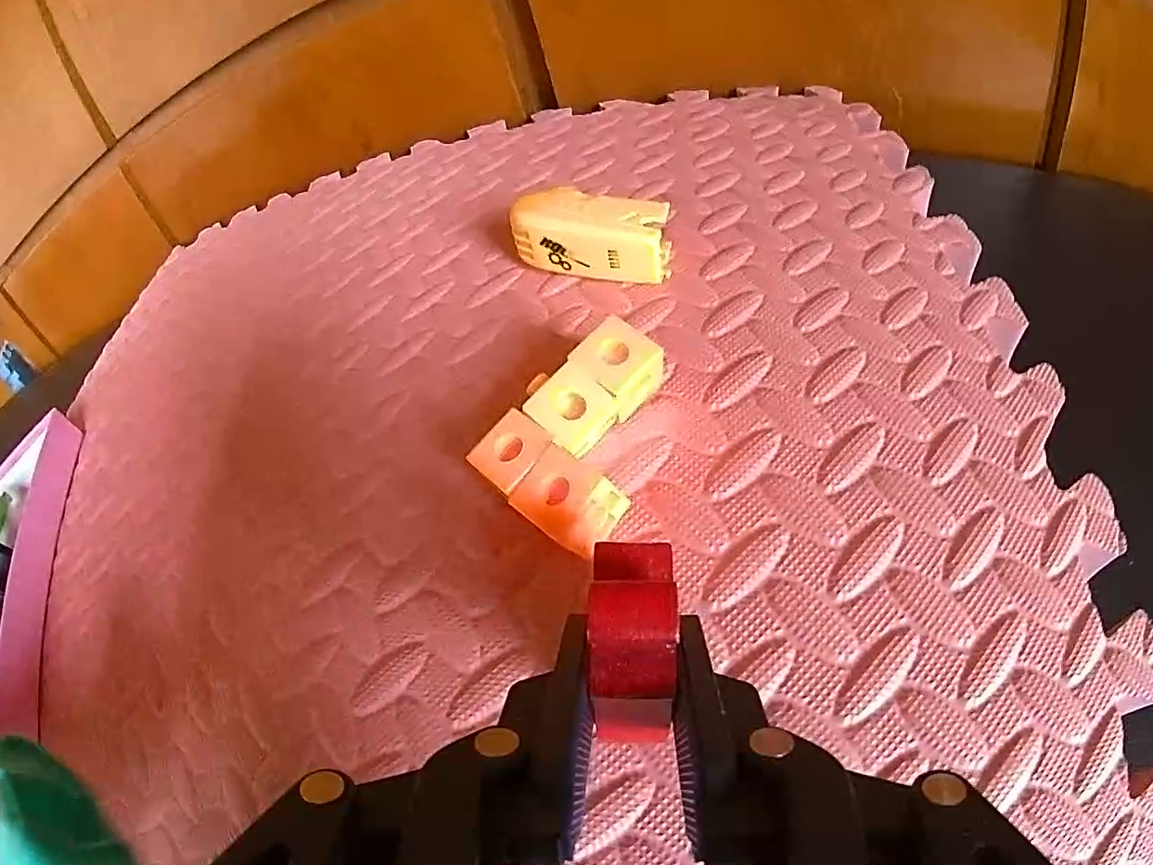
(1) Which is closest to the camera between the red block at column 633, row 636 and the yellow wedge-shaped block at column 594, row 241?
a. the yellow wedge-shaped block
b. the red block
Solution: b
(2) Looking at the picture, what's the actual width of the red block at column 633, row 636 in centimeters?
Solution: 1.6 centimetres
